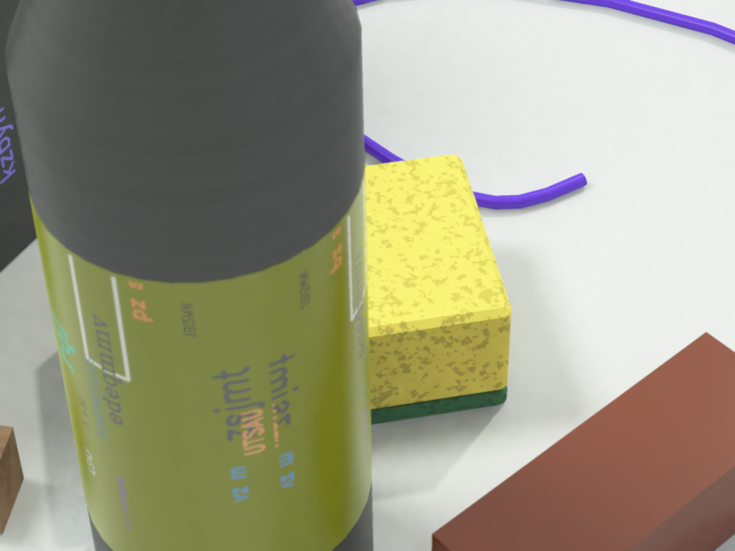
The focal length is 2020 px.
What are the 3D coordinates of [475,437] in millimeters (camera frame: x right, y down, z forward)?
(32, 48, 595)

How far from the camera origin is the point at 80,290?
0.45 m

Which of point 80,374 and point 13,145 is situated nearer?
point 80,374

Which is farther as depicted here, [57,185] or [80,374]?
[80,374]

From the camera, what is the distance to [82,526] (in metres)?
0.57

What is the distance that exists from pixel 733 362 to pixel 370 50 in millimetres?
213

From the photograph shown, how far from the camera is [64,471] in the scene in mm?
588

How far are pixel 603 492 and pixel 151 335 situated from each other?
14.9 cm

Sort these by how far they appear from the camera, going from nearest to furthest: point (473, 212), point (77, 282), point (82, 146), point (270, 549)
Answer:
point (82, 146) → point (77, 282) → point (270, 549) → point (473, 212)

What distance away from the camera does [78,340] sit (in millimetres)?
461

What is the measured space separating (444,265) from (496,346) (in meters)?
0.03

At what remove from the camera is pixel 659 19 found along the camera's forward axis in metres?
0.73

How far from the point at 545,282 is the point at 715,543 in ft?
0.37

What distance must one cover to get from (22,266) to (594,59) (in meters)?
0.22

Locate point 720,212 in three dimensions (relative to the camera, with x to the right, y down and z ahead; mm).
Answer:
(115, -20, 660)

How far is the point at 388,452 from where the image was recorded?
59.1cm

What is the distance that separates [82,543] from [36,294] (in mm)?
101

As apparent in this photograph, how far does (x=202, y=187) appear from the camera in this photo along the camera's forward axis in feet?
1.35

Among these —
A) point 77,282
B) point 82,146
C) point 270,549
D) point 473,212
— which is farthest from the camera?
point 473,212

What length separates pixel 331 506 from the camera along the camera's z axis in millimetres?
505

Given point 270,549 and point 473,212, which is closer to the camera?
point 270,549

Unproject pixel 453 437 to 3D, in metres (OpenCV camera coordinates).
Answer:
(0.025, 0.048, 0.595)

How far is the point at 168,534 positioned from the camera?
1.627ft
